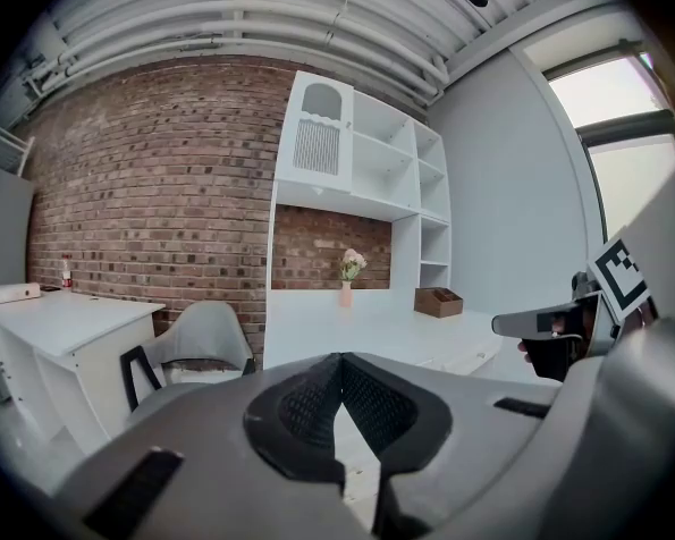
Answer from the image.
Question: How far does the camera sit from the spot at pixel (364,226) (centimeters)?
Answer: About 105.9 centimeters.

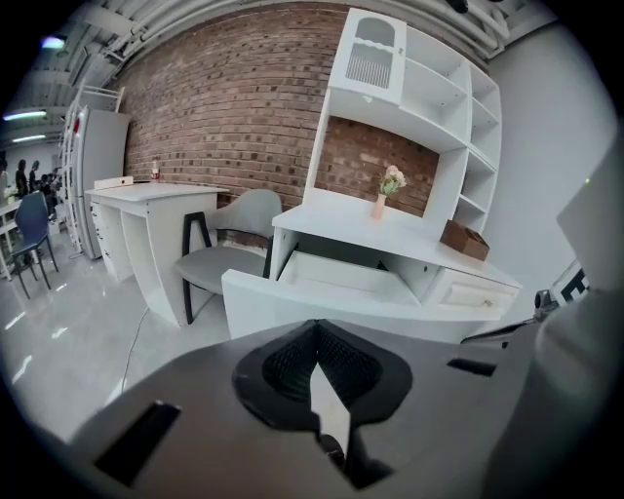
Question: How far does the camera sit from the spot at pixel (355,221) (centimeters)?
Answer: About 45.2 centimeters.

